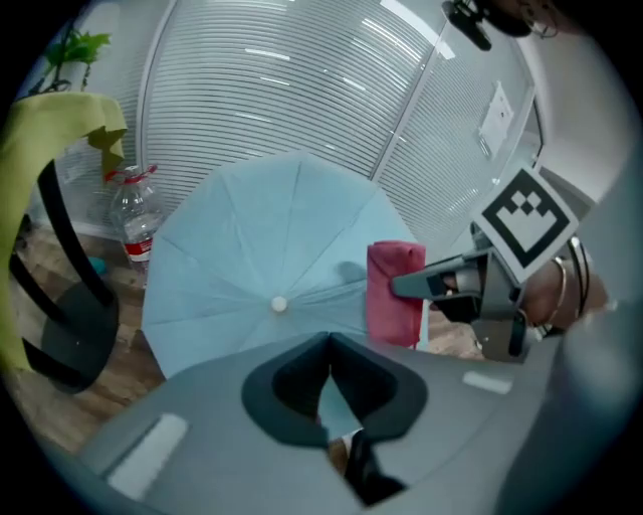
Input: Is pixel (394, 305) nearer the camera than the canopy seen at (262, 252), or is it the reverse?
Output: Pixel (394, 305), by the look of it.
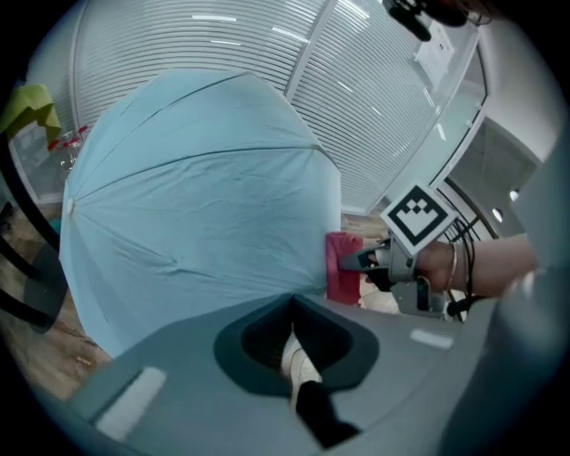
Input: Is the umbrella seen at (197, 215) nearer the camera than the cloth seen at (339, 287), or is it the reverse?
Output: The umbrella, by the look of it.
